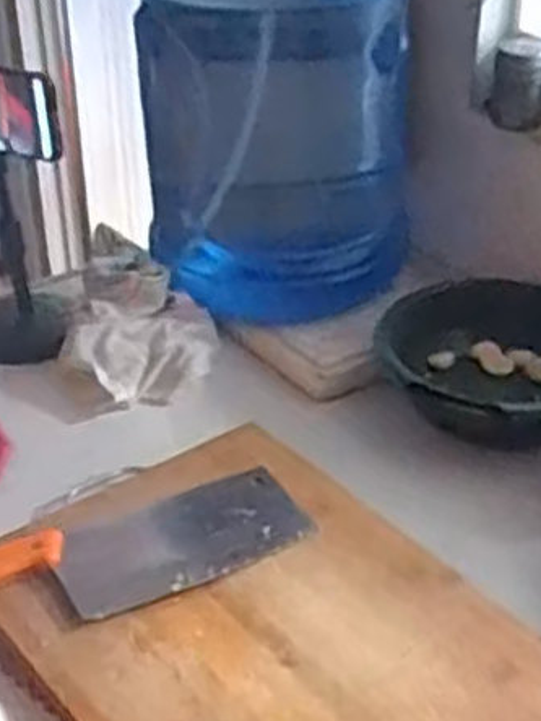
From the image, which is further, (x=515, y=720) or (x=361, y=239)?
(x=361, y=239)

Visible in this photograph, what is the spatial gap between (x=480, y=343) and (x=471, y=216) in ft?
0.576

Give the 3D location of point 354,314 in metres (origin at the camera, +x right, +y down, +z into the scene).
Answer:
(0.082, -0.045, 1.083)

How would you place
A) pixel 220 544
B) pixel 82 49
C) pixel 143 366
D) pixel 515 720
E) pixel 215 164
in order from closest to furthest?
pixel 515 720, pixel 220 544, pixel 143 366, pixel 215 164, pixel 82 49

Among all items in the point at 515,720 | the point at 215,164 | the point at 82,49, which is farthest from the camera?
the point at 82,49

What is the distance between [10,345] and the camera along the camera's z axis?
1091 millimetres

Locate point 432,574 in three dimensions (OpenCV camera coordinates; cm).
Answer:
(11.9, 15.7, 81.1)

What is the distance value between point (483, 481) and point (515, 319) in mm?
207

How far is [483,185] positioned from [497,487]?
1.182 ft

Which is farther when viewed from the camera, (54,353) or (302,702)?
(54,353)

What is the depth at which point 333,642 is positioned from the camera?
742 mm

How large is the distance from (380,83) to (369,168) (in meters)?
0.094

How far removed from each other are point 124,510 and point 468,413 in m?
0.284

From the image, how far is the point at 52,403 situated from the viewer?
3.354ft

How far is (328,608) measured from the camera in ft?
2.520

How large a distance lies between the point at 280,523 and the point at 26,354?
0.366 m

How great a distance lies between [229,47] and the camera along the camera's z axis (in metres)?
1.096

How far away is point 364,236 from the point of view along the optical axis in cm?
107.6

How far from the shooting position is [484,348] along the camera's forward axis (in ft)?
3.456

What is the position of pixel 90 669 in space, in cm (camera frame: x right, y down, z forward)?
(-11.7, 20.2, 72.7)

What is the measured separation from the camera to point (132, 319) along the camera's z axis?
106.5cm

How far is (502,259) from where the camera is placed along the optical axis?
1.145m

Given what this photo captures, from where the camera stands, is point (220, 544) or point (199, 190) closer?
point (220, 544)
